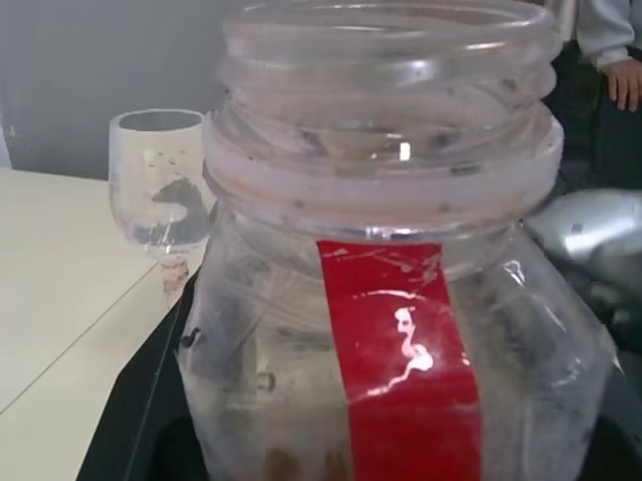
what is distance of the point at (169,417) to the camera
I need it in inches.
2.4 inches.
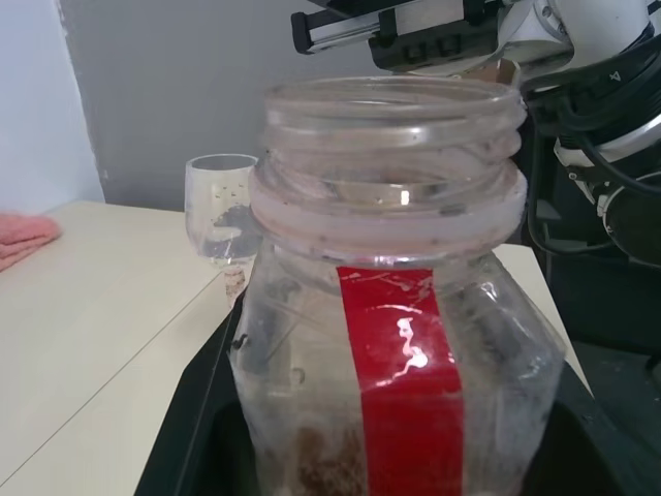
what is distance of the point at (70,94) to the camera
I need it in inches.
28.0 inches.
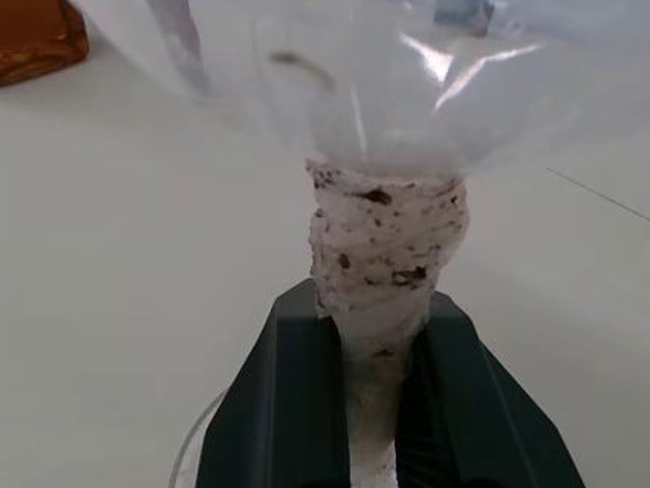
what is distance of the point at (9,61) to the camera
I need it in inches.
9.3 inches.
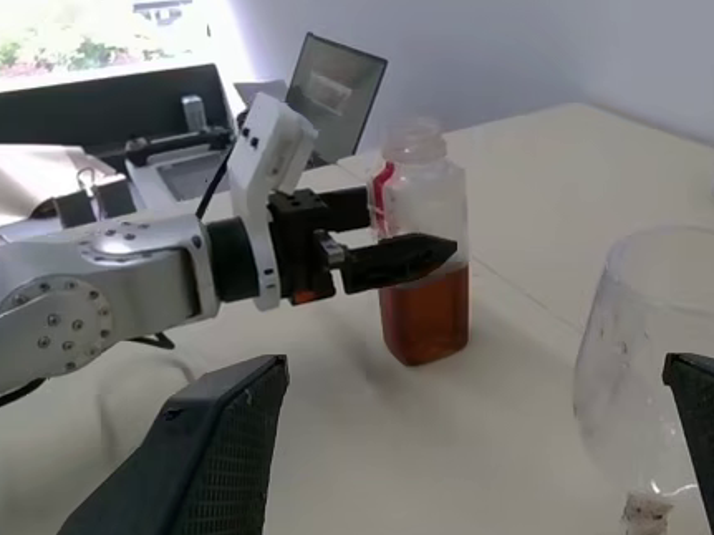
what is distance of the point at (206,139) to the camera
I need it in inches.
44.3 inches.
